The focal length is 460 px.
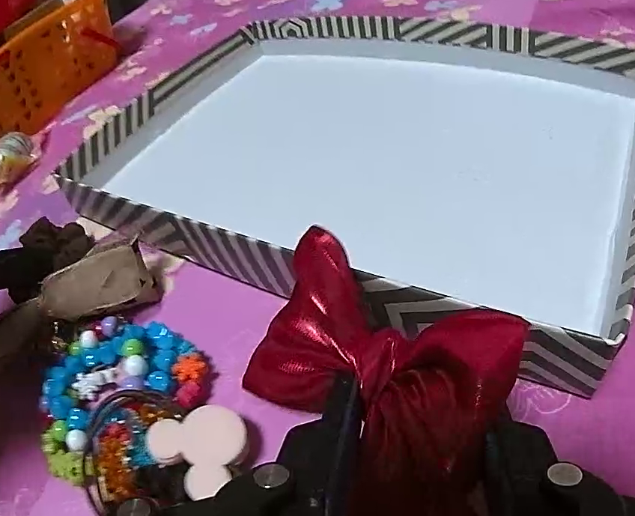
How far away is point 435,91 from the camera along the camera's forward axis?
283mm

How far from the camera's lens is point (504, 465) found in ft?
0.242

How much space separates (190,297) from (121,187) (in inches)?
5.26

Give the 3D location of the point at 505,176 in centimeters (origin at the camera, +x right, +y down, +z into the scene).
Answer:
(9.2, -4.1, 21.2)

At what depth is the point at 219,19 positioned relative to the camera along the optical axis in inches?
22.28

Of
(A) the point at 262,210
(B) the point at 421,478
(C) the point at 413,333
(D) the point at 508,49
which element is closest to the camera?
(B) the point at 421,478

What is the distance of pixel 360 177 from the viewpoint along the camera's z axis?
0.778 feet

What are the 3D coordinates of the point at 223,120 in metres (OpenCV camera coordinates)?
(-0.071, -0.099, 0.323)

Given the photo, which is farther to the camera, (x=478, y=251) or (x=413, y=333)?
(x=478, y=251)

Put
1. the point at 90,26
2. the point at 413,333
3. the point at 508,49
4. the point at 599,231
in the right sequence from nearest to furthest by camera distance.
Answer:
the point at 413,333, the point at 599,231, the point at 508,49, the point at 90,26

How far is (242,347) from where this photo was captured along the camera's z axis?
18.5 centimetres

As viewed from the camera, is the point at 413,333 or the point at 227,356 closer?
the point at 413,333

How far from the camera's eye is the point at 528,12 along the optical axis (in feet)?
1.116

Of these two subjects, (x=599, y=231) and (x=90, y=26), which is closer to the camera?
(x=599, y=231)

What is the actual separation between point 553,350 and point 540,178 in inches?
4.61

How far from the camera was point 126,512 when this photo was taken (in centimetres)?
6.7

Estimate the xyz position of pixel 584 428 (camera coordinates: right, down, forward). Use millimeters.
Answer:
(84, 56, 124)

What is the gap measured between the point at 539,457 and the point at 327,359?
6.6cm

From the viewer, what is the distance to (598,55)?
233 millimetres

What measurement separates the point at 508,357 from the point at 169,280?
174mm

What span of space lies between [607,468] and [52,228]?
0.291 meters

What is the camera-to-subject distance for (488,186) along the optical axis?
21.0 centimetres

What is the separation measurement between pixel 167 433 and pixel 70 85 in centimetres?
53.6
